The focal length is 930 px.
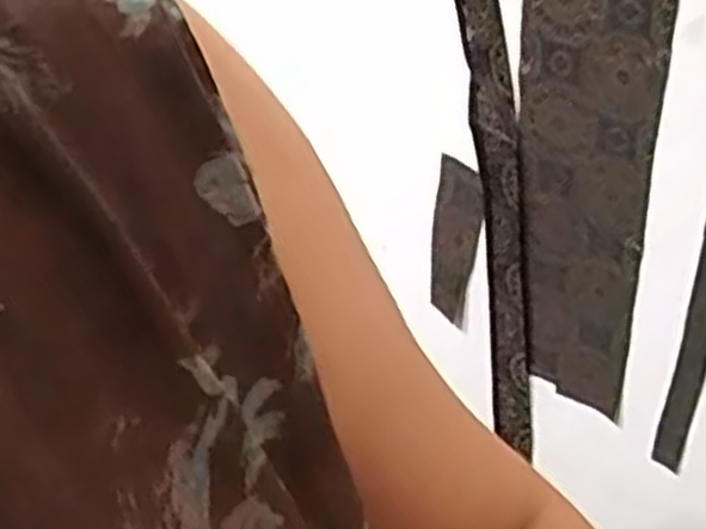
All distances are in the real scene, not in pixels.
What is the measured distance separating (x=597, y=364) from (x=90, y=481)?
2.246 ft

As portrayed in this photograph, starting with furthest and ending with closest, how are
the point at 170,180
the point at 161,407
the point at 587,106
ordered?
the point at 587,106 → the point at 170,180 → the point at 161,407

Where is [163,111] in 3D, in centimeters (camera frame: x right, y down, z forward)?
(-4.6, -3.7, 23.7)

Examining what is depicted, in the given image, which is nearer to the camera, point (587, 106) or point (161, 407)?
point (161, 407)

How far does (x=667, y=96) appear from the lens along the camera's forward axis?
66.3 cm

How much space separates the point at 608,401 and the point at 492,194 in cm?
22.1

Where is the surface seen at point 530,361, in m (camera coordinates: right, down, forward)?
(0.169, 0.092, 0.864)

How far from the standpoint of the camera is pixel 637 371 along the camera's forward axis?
79.7 centimetres

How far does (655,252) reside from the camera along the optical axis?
72.2 centimetres

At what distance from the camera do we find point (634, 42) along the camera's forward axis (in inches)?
25.91

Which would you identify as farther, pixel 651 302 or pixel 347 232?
pixel 651 302

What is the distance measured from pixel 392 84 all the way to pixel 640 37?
0.23 m

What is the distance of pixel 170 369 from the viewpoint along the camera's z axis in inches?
8.40

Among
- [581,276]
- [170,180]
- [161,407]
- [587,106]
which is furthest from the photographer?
[581,276]

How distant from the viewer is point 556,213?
2.515 feet

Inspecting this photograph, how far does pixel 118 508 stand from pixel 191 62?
11.4 centimetres

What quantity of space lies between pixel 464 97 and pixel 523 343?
0.777ft

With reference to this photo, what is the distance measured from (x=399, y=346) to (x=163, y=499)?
154mm

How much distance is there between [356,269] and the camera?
1.060 ft

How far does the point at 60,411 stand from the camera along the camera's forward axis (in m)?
0.19

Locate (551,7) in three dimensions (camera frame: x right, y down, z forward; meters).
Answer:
(0.145, -0.184, 0.686)

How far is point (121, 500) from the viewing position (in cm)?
20.0

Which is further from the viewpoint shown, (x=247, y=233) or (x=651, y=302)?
(x=651, y=302)
